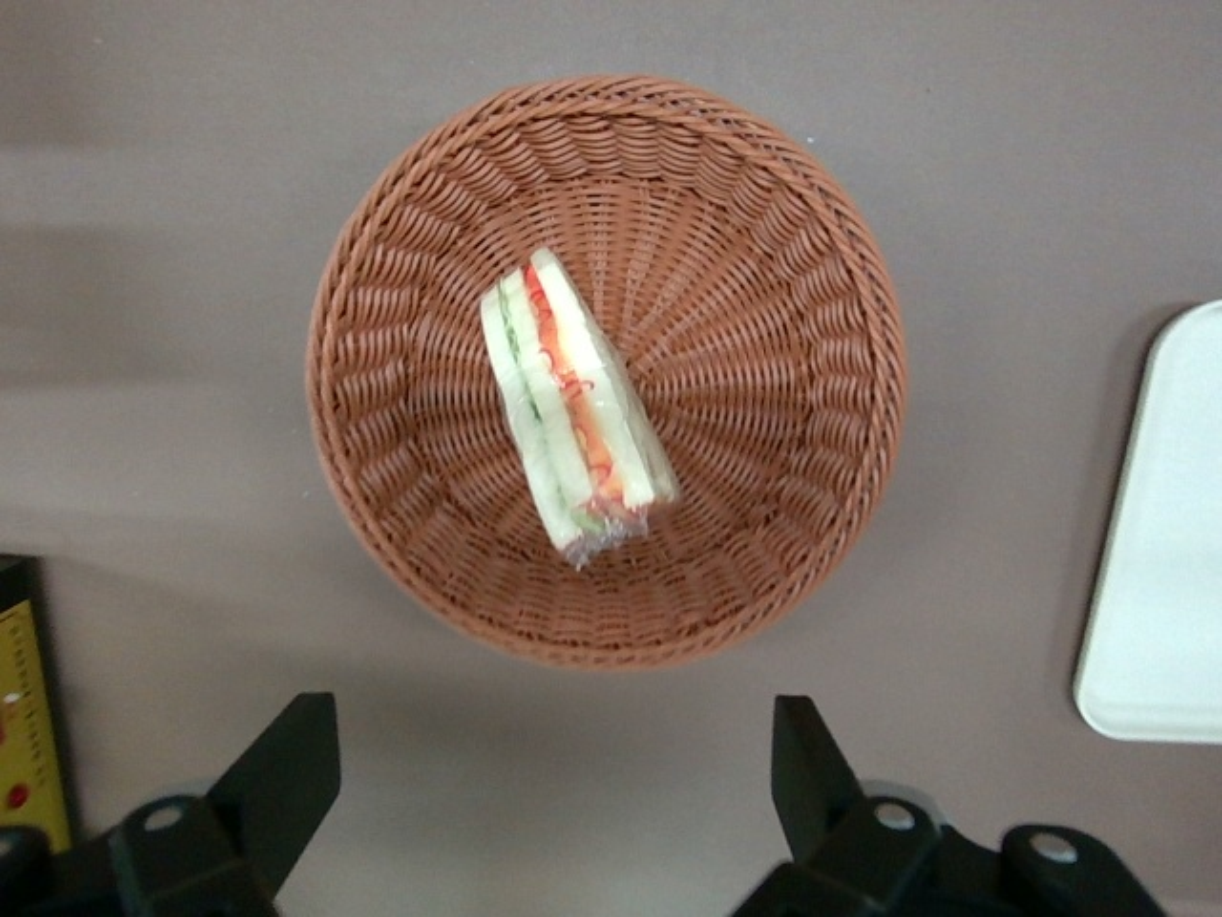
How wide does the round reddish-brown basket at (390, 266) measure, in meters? The round reddish-brown basket at (390, 266) is roughly 0.289 meters across.
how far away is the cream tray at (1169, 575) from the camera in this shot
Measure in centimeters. From the lens, the cream tray at (1169, 575) is about 43.3 centimeters away.
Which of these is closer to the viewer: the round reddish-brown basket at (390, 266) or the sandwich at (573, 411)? When the round reddish-brown basket at (390, 266) and the sandwich at (573, 411) are compared by distance to the camera, the closer is the sandwich.
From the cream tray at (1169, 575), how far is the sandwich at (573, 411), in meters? The real-world distance between the cream tray at (1169, 575) and the sandwich at (573, 411) is approximately 0.373 meters.
